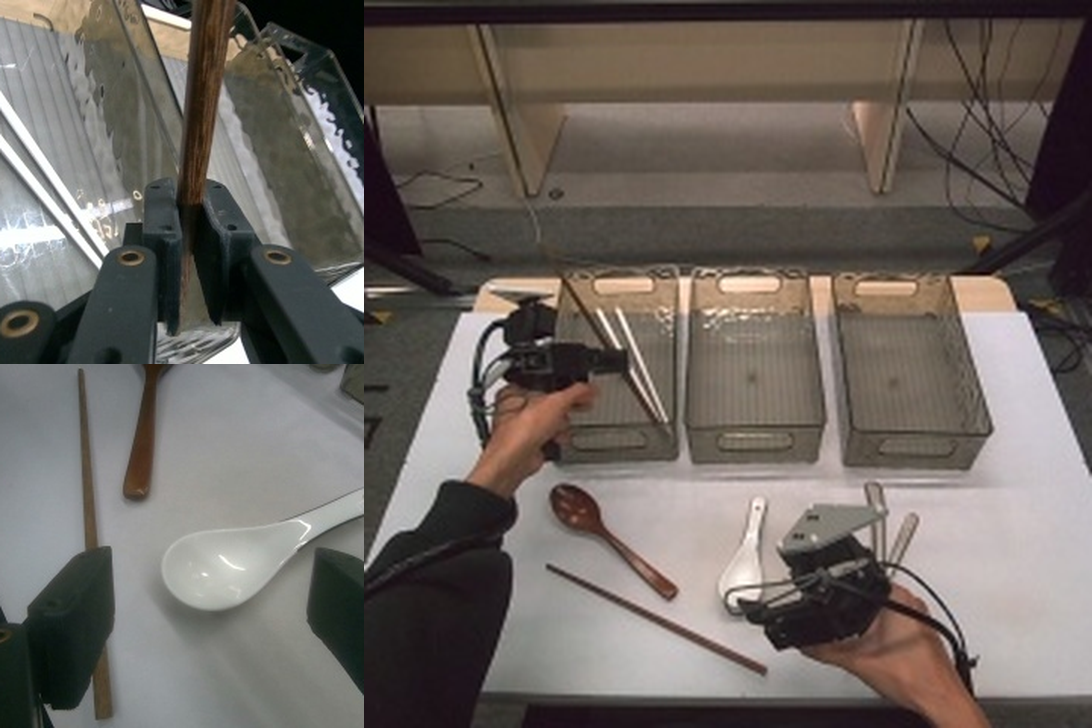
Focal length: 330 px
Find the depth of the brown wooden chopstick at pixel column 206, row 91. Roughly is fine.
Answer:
75 millimeters
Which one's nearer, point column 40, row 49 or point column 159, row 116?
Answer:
point column 159, row 116
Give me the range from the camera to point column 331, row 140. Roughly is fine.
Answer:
457 millimeters
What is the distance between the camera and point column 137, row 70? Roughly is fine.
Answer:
197 millimeters
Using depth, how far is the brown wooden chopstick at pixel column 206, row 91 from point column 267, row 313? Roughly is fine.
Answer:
48 millimeters
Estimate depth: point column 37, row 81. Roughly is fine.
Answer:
228 millimeters
